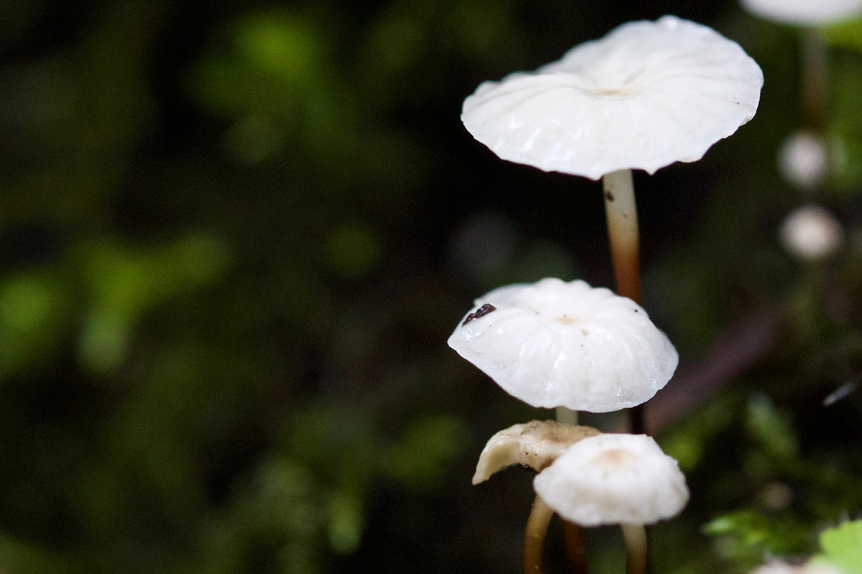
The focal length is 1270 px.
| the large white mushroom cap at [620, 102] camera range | 0.06 m |
